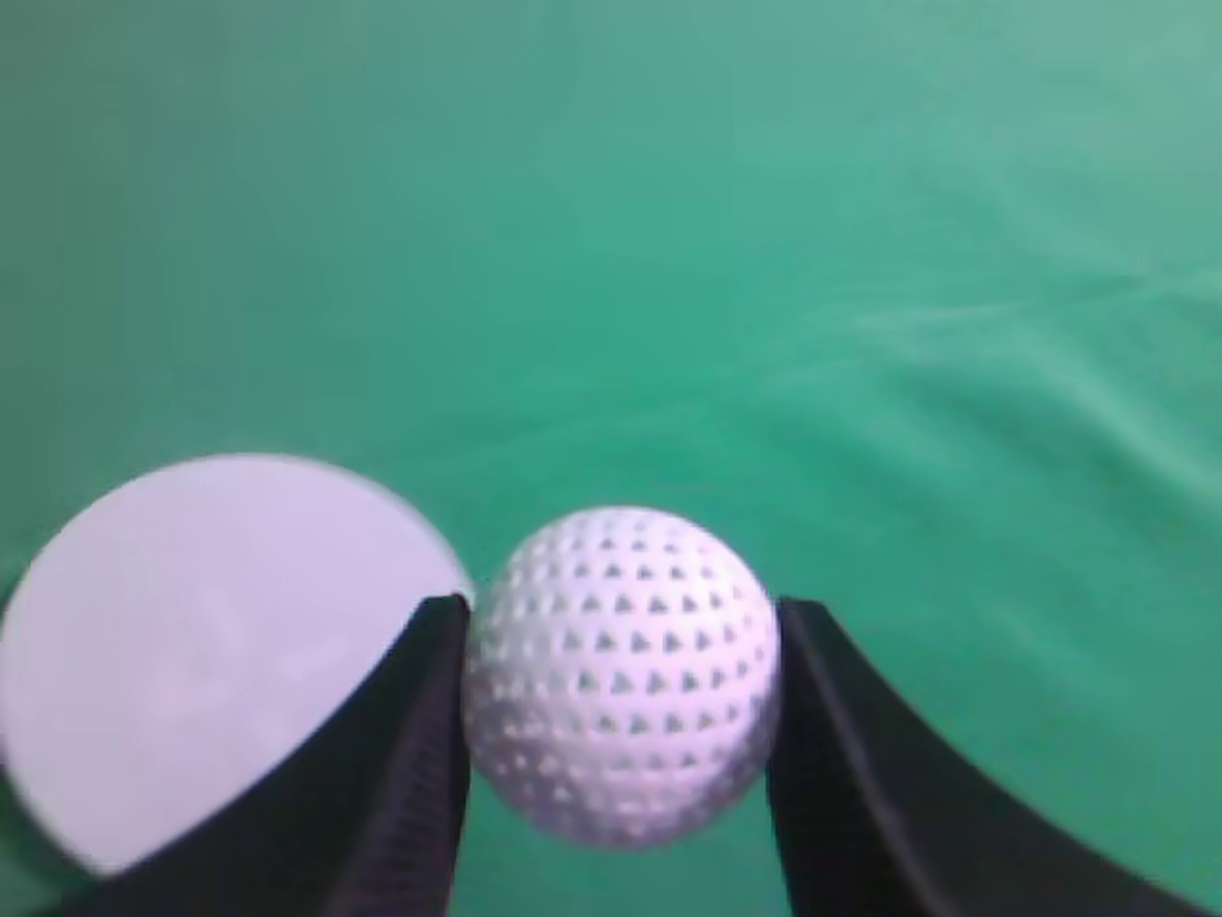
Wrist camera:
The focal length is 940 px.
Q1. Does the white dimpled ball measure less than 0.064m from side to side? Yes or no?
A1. Yes

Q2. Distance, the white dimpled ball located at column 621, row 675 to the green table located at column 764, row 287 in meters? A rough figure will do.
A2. 0.18

